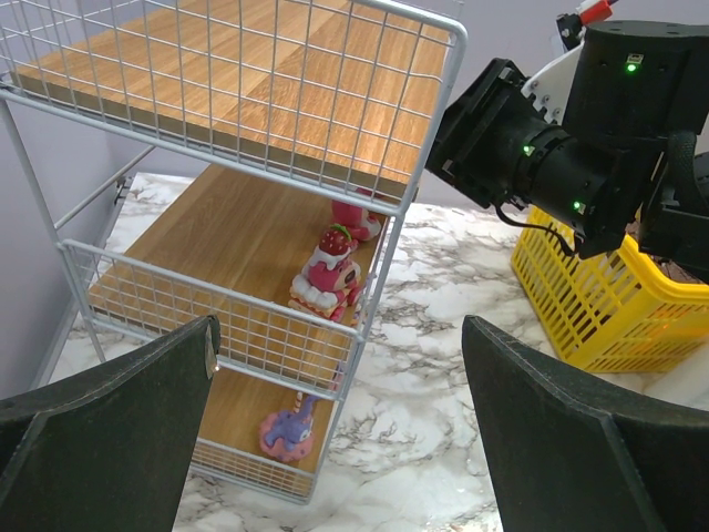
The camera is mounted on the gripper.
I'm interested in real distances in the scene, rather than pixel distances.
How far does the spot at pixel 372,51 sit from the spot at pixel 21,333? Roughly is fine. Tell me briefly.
Roughly 503 millimetres.

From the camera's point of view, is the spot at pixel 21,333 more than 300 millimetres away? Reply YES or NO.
YES

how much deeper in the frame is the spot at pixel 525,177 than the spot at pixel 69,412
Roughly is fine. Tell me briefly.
About 237 millimetres further away.

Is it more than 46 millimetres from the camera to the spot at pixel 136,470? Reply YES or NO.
YES

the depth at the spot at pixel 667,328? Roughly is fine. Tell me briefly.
Roughly 580 millimetres from the viewpoint.

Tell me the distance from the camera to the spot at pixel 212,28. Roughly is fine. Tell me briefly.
Roughly 274 millimetres from the viewpoint.

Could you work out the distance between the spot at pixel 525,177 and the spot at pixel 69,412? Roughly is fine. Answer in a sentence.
The distance is about 306 millimetres.

